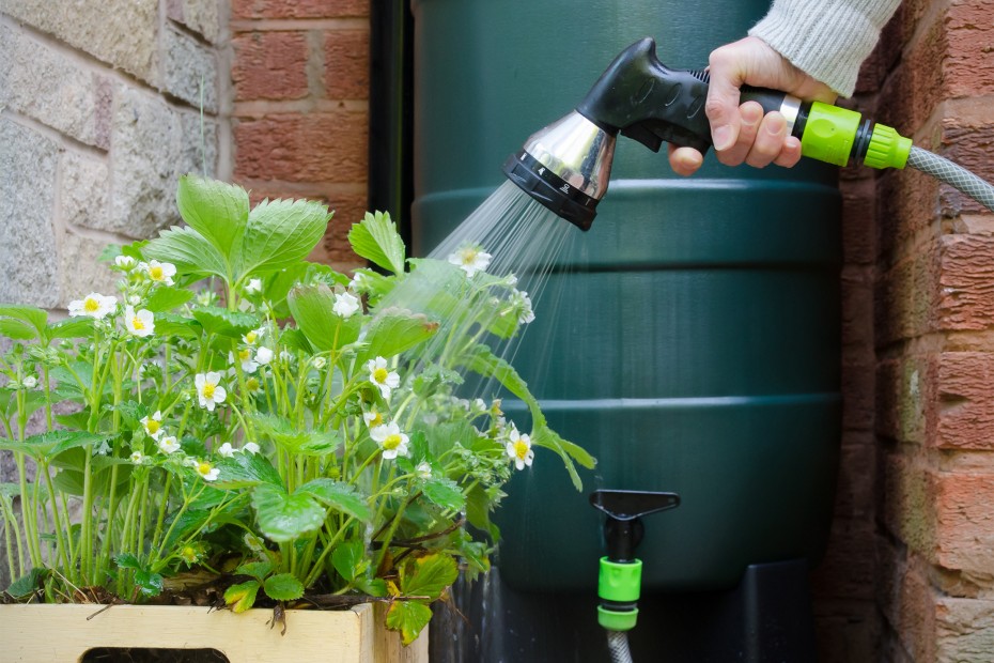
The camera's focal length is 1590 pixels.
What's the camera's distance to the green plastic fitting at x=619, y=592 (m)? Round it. The green plastic fitting at x=619, y=592 sits about 1.2 m away.
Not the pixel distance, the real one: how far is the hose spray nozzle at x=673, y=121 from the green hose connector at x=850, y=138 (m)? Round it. ~0.1 m
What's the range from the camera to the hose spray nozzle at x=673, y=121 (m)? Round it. I'd estimate 1.1 m.
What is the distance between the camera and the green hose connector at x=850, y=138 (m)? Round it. About 1.0 m from the camera.
